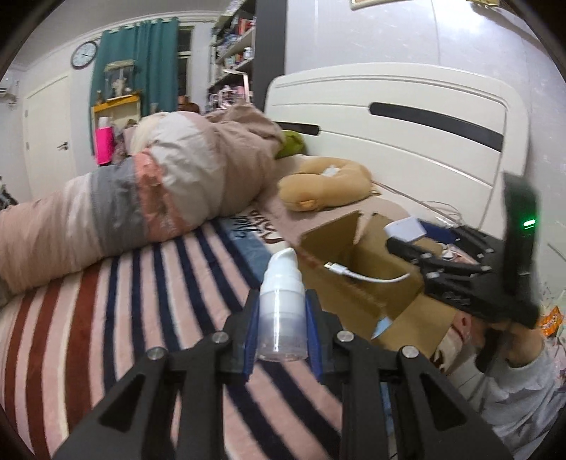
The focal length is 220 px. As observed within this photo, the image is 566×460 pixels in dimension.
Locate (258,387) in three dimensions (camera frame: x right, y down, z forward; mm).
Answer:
(-35, 212, 257)

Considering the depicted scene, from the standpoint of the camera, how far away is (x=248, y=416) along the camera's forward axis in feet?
0.707

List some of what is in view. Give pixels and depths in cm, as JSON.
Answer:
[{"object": "tan plush pillow", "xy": [325, 187], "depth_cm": 55.3}, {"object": "striped blanket", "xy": [105, 318], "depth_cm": 31.8}, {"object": "rolled quilt", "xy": [123, 201], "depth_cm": 45.1}, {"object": "white headboard", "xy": [406, 130], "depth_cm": 58.9}, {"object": "box", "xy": [357, 262], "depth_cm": 38.4}, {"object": "small white pump bottle", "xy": [282, 311], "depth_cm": 10.8}]

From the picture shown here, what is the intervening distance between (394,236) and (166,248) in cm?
56.4

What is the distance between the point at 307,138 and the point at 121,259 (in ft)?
3.245

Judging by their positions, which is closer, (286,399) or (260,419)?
(260,419)

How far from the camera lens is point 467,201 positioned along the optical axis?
0.468 m

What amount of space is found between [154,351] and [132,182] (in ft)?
1.819

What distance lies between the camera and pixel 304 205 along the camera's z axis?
53.5cm

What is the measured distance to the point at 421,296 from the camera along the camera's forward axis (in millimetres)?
254

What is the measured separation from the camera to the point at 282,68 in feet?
4.013

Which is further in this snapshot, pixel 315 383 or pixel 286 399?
pixel 315 383

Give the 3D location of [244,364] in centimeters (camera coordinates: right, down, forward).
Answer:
(-1.4, 4.6, 7.0)

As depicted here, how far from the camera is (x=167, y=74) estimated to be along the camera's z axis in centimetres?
178.3

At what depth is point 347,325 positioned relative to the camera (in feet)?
0.774

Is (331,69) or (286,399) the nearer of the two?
(286,399)

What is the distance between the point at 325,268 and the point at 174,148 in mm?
495

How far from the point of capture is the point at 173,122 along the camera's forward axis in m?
0.505
